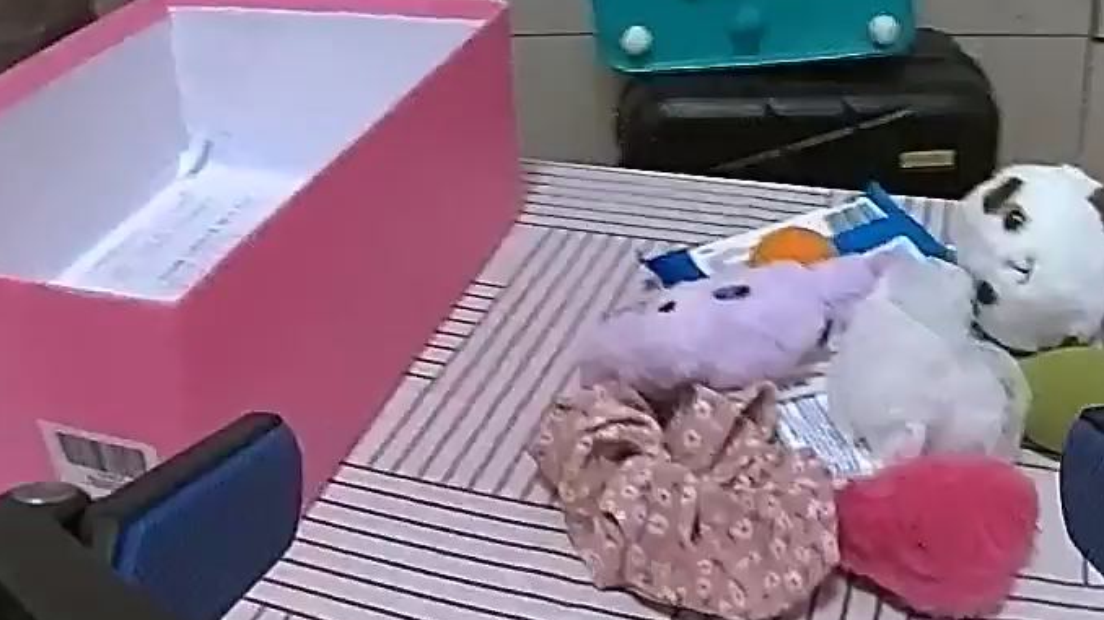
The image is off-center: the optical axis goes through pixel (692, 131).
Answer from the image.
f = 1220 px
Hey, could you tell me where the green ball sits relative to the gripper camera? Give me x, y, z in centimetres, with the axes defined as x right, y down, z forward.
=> (13.4, 7.9, 40.0)
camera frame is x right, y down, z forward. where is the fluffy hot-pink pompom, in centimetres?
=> (7.6, 11.2, 33.6)
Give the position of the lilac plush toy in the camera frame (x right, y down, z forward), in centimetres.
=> (2.6, 5.8, 39.4)
